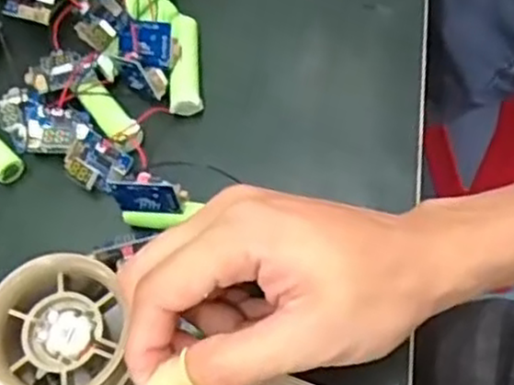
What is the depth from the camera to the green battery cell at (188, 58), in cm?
35.5
